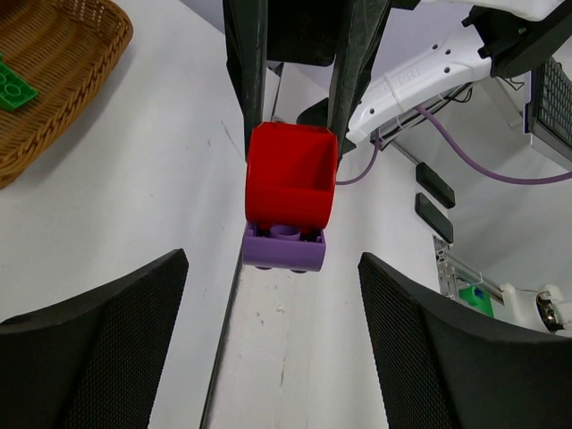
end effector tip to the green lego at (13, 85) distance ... 38 centimeters
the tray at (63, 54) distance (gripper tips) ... 45 centimeters
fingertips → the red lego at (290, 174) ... 4 centimeters
